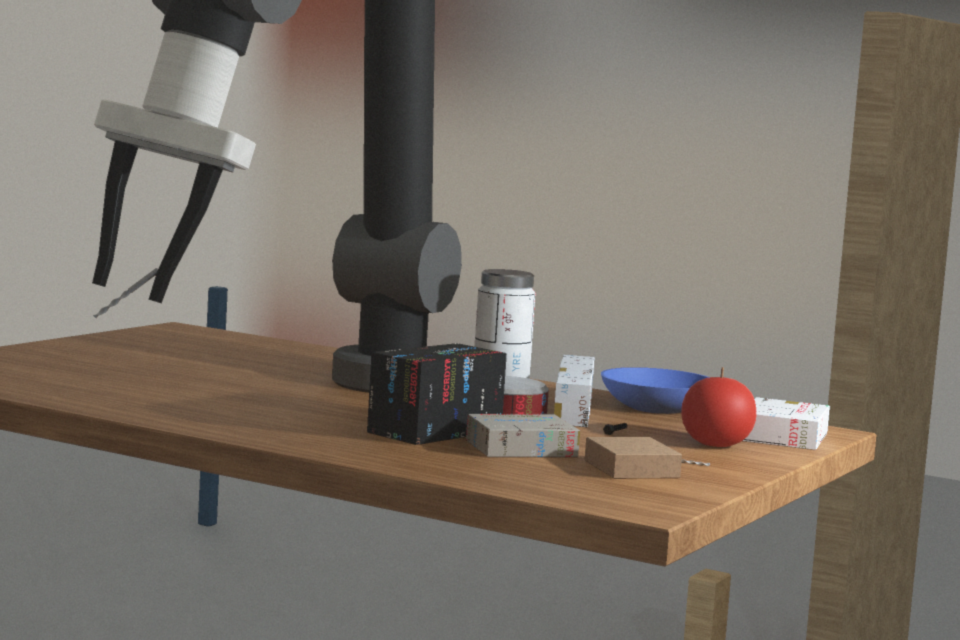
Give an estimate of the distance between the bowl at (649, 394) and the box at (433, 391). Answer in m. 0.30
Need depth of the bowl at (649, 394) from the camera. Answer in m. 1.89
how far away is the spot at pixel (361, 254) from the camera in this shot
Answer in m. 1.94
For this image, determine the depth of the spot at pixel (359, 380). Answer in m. 1.93
Where along the depth axis is the box at (433, 391), counting from the camera in m? 1.69
Which is further into the scene, the spot at pixel (463, 510) or the spot at pixel (551, 389)? spot at pixel (551, 389)
